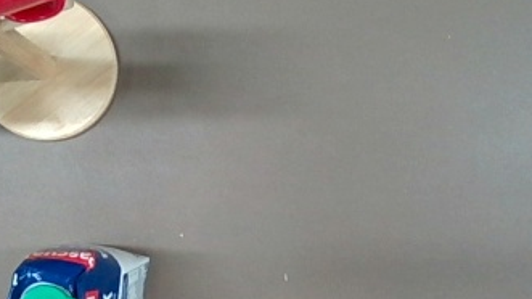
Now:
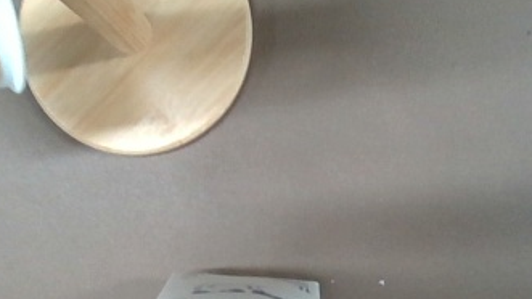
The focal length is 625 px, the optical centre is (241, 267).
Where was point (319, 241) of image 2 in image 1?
[146, 206]
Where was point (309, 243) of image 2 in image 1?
[140, 206]
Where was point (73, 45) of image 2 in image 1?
[6, 68]
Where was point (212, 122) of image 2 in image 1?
[87, 126]
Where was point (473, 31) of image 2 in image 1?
[247, 92]
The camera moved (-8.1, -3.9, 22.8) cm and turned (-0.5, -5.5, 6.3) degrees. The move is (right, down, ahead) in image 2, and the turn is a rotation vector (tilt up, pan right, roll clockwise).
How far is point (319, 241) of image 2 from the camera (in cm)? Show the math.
Same point in image 1: (146, 206)
Lens distortion: small
Without the rotation = (146, 206) rotated by (0.5, 5.5, -6.3) degrees = (200, 209)
Parallax in x = 200 - 319 = -119 px
Pixels from centre = 200 - 241 = -41 px
Depth = (focal length · move right - pixels from centre · move ahead) / parallax = (625 · (-8.1) - (-41) · 22.8) / (-119) = (-5062.5 - (-934.8)) / (-119) = -4127.7 / (-119) = 34.7 cm
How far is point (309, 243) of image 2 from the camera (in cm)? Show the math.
Same point in image 1: (140, 206)
Lens distortion: small
Without the rotation = (140, 206) rotated by (0.5, 5.5, -6.3) degrees = (194, 209)
Parallax in x = 194 - 309 = -115 px
Pixels from centre = 194 - 241 = -47 px
Depth = (focal length · move right - pixels from centre · move ahead) / parallax = (625 · (-8.1) - (-47) · 22.8) / (-115) = (-5062.5 - (-1071.6)) / (-115) = -3990.9 / (-115) = 34.7 cm
